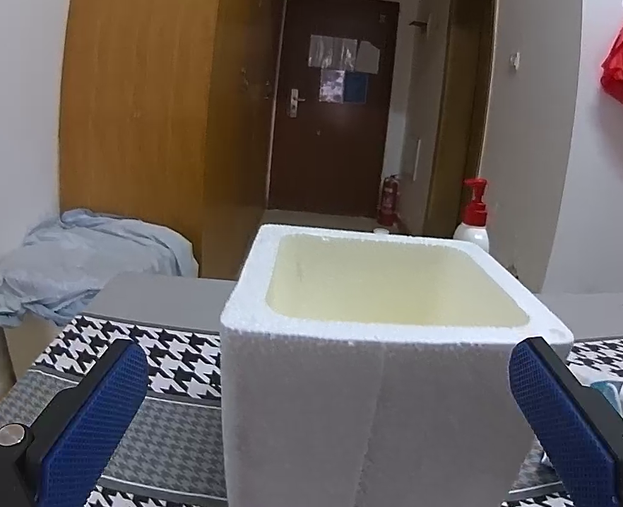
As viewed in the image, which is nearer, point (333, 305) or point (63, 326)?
point (333, 305)

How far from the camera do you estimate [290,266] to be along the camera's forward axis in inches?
13.34

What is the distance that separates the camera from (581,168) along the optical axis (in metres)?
1.314

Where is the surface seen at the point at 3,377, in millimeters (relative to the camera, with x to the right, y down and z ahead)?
(-1008, 429, 1128)

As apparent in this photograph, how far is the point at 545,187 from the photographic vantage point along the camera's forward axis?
4.836 feet

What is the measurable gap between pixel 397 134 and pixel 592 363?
3.633m

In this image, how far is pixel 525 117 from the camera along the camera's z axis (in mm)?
1631

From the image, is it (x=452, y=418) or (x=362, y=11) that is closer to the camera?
(x=452, y=418)

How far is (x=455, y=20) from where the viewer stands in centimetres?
247.6

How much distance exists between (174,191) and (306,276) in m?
1.227

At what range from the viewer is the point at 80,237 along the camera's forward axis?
1.307 metres

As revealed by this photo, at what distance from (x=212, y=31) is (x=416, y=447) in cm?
140.0

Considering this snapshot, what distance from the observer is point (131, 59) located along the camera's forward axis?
1295 millimetres

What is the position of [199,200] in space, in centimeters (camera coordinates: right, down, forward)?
(-38.8, -17.9, 146.5)

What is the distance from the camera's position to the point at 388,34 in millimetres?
3532

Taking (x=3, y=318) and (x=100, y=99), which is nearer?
(x=3, y=318)

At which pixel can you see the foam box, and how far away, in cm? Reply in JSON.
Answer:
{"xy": [382, 400], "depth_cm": 19.9}

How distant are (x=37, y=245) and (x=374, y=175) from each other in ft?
10.525
